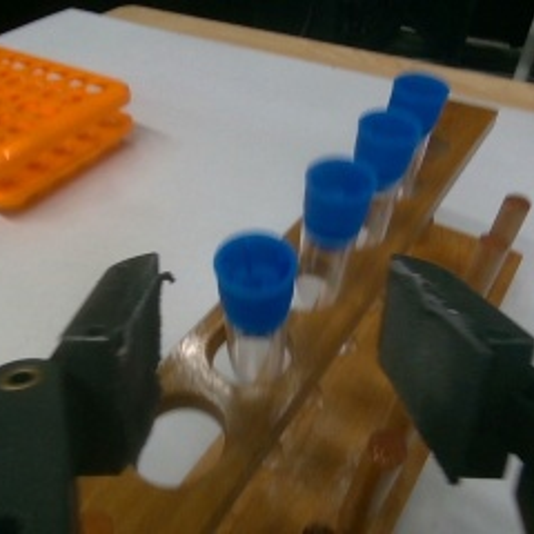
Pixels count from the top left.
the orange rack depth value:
0.31 meters
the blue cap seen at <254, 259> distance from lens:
0.09 meters
